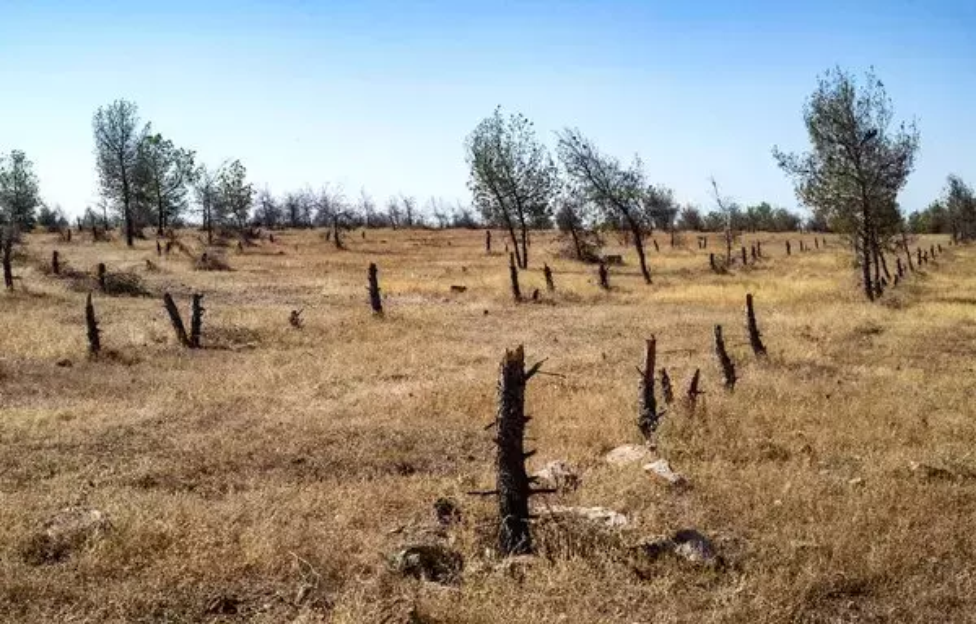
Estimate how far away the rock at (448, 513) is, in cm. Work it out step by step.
Opposite edges: (446, 497), (446, 525)
Actual size ~ 32.2 cm
Size in the image = 525 - 497 = 28 px
Focal length ~ 800 px
Depth = focal length * actual size / size in the image = 800 * 32.2 / 28 = 920.0 cm
